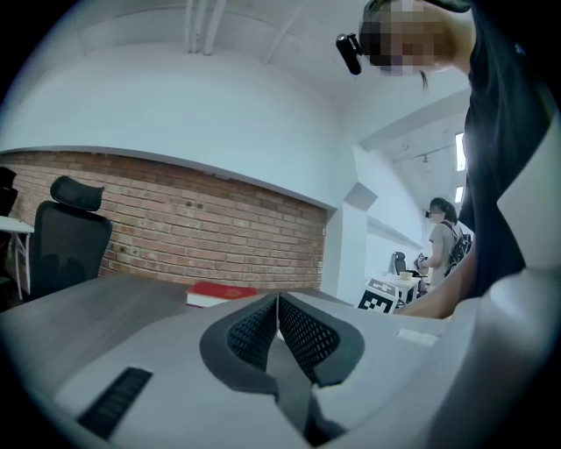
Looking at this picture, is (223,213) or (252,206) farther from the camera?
(252,206)

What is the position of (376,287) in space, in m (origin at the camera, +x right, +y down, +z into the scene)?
(0.169, 0.110, 0.189)

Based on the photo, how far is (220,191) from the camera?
860 mm

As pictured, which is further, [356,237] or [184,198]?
[356,237]

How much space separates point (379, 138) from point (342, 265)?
1.342 metres

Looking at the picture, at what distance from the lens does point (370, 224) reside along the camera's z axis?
1601mm

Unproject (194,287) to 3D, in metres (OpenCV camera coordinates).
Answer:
(-0.366, 0.267, 0.475)

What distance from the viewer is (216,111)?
0.743 meters

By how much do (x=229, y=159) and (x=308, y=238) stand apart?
889 millimetres

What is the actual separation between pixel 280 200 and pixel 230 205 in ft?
1.287

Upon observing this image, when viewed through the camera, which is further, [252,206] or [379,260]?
[379,260]

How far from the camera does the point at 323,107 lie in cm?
132.9

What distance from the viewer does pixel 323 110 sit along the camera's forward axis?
131.3cm

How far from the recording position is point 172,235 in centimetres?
69.4

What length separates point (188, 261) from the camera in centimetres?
72.3

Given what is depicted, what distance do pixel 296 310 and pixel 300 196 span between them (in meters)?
1.003

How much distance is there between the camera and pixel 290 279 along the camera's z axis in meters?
1.039
